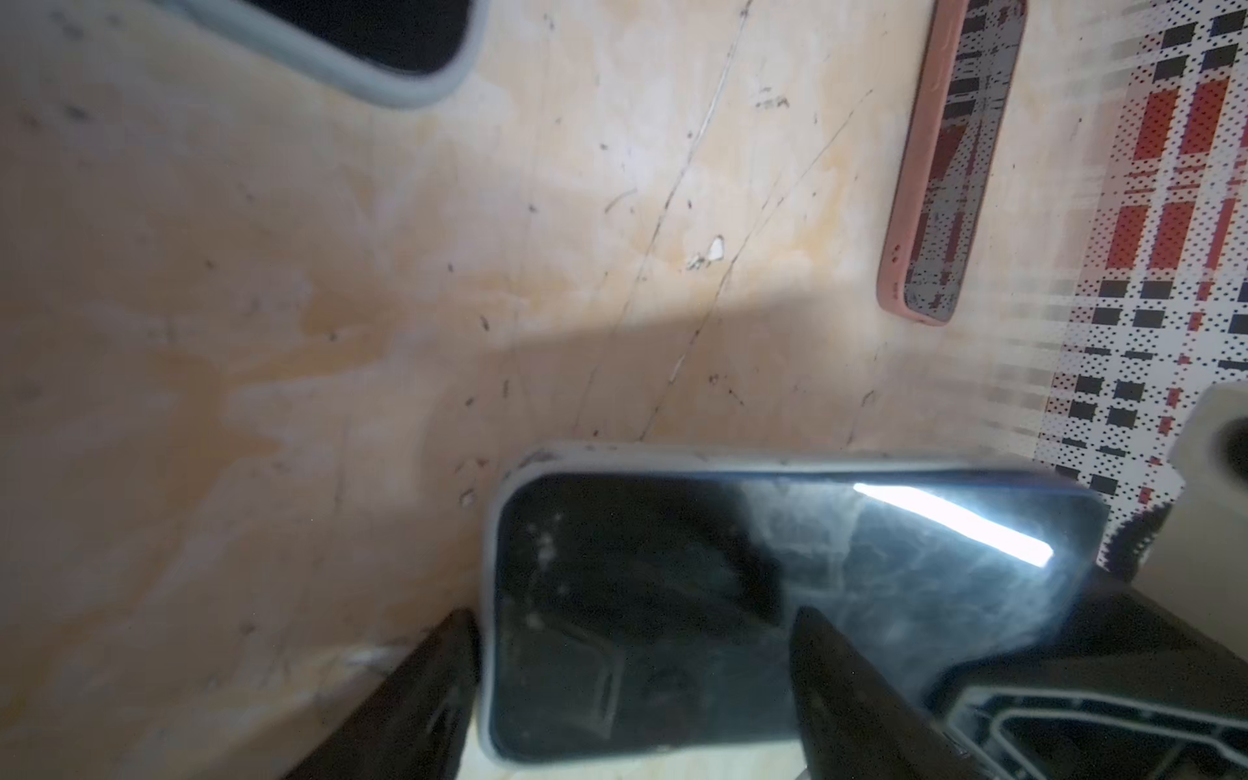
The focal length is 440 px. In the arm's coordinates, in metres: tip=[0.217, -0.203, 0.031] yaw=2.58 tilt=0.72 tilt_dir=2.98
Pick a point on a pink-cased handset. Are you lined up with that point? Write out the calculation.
Pink-cased handset: at (946, 169)
Spot straight below the gripper: (627, 639)
Gap right in the image ≈ 0.179 m
Gap up in the image ≈ 0.115 m
Image right, in the arm's axes = (cos(yaw), sin(yaw)) = (cos(2.58), sin(2.58)) = (-0.846, 0.533)
Image up, in the arm's axes = (-sin(yaw), cos(yaw)) = (-0.533, -0.846)
Move = gap right × image right + gap up × image up = 0.179 × (-0.846, 0.533) + 0.115 × (-0.533, -0.846) = (-0.213, -0.002) m
New position = tip + move = (0.217, -0.203) + (-0.213, -0.002) = (0.004, -0.205) m
Distance to move = √((-0.213)² + (-0.002)²) = 0.213 m
Lined up (within 0.02 m)? 0.213 ≥ 0.02, so no
